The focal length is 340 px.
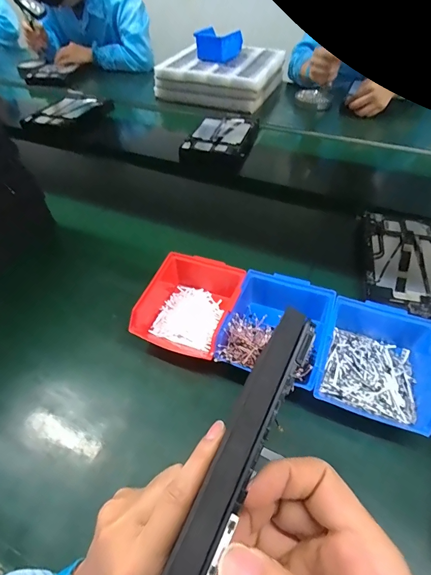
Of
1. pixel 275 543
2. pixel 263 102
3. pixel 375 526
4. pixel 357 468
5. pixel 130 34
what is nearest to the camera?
pixel 375 526

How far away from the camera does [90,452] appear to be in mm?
388

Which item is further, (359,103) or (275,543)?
(359,103)

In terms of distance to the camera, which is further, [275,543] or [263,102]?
[263,102]

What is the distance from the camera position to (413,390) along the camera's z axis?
1.326 ft

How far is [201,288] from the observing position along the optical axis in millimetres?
540

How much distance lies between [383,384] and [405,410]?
1.37 inches

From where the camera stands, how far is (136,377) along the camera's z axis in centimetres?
45.0

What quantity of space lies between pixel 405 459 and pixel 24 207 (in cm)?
62.2

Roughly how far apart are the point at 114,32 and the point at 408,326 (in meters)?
1.41

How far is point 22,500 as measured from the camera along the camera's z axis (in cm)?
35.4

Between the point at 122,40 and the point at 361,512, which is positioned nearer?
the point at 361,512

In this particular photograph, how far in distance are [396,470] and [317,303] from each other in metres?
0.21

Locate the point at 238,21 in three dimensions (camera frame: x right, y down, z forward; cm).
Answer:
(12.9, -148.3, 191.8)

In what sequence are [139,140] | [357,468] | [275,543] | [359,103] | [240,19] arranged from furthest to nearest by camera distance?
[240,19], [139,140], [359,103], [357,468], [275,543]

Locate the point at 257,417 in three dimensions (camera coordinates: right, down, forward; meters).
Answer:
(0.018, 0.057, 0.150)

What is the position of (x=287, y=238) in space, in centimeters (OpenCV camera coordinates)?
(20.9, -14.0, 98.9)

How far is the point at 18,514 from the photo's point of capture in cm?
34.6

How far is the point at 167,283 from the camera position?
504 mm

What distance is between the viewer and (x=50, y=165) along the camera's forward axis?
40.60 inches

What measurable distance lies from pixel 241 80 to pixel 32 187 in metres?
0.71

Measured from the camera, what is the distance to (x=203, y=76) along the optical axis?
39.42 inches

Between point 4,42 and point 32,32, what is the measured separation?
463 millimetres
